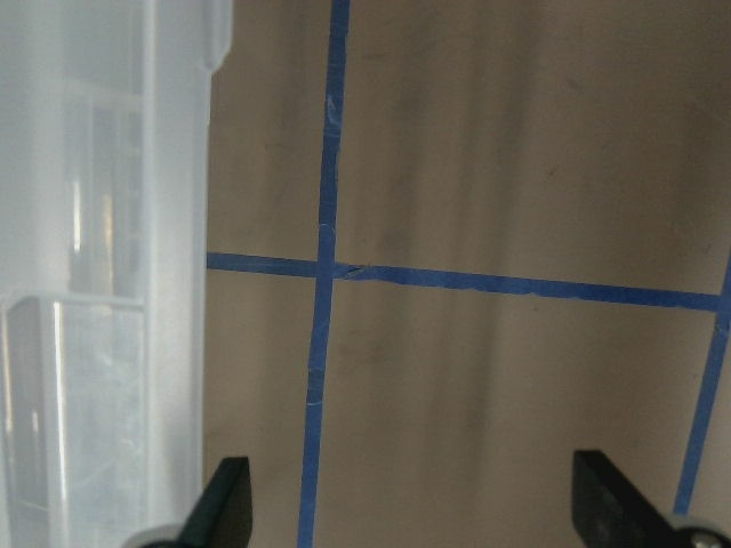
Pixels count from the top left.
Q1. How much distance separates the camera from pixel (x=233, y=345)?
(a) 24.7 inches (b) 12.6 inches (c) 48.5 inches
A1. b

Q2. How much distance separates the camera from pixel (x=612, y=281)?
(a) 12.2 inches (b) 25.8 inches
A2. a

Q3. How much distance separates the camera from pixel (x=559, y=71)?
(a) 24.8 inches (b) 11.3 inches
A3. b

Q4. How much distance separates the camera from pixel (x=402, y=413)?
(a) 27.5 inches (b) 18.8 inches (c) 12.9 inches
A4. c

Q5. How much distance separates the camera from pixel (x=391, y=303)?
(a) 17.8 inches (b) 12.4 inches
A5. b

